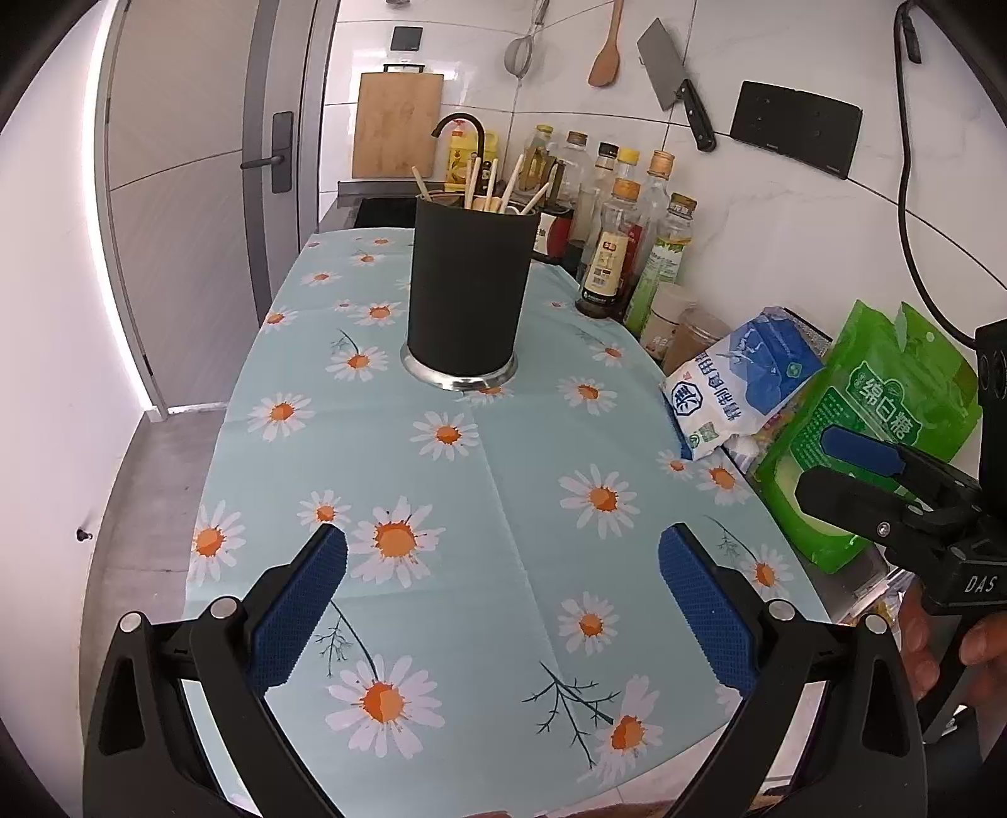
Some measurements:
Question: When a scanner sweeps this picture from top to bottom, does it reach the black tap later than the black cup?
Answer: no

Question: If a depth image from this camera shows near things brighter, would the black tap appear darker than the black cup?
Answer: yes

Question: Taking image rows numbered from the bottom, is the row of the black tap minus the row of the black cup negative or positive?
Answer: positive

Question: Which wording, farther from or closer to, turns 'the black tap is ___ the lens than the black cup' into an incorrect statement?
Answer: closer to

